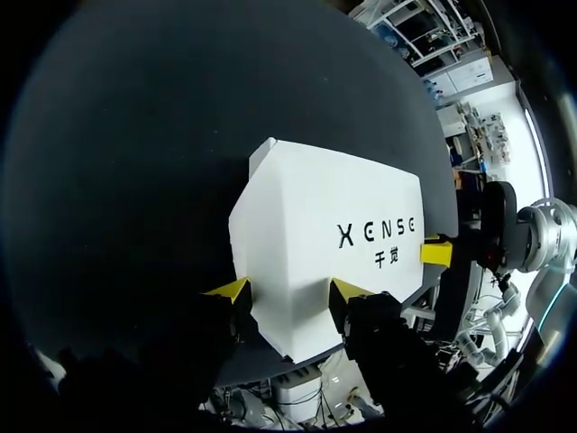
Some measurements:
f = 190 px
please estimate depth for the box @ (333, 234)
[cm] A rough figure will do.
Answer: 11 cm
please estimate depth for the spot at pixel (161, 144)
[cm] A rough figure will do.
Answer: 11 cm
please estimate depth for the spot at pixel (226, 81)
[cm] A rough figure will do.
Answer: 13 cm
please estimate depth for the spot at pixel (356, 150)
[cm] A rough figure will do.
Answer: 20 cm
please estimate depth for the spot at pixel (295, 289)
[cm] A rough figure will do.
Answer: 10 cm
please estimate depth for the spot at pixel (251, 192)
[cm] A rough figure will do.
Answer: 11 cm
